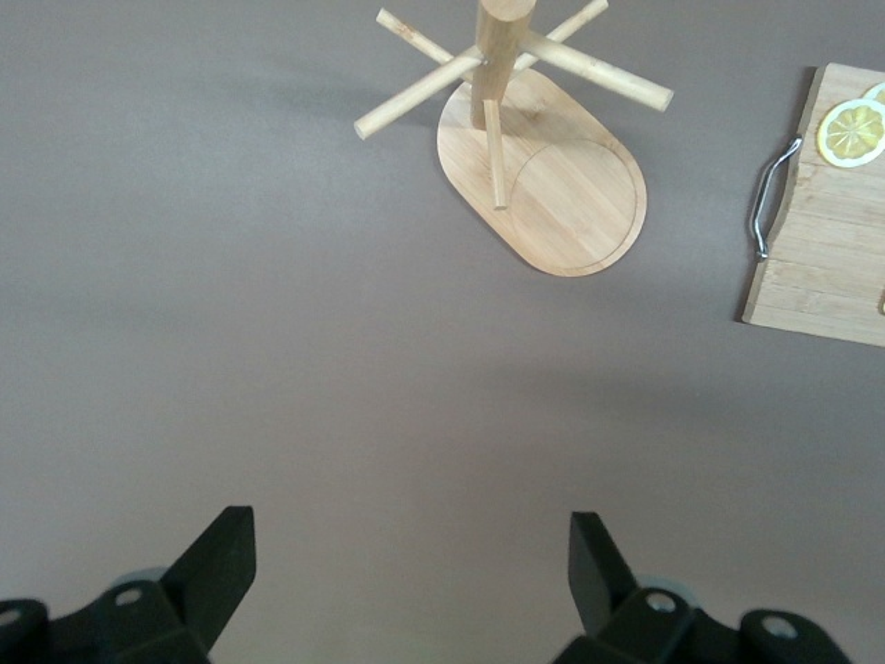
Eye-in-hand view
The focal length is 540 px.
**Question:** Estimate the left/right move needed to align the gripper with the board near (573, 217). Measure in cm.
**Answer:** Right by 13.1 cm

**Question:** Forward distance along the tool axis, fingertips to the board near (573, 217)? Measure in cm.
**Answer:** 36.7 cm

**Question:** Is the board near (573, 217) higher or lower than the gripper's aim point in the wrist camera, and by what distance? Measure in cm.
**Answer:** Up by 14.7 cm

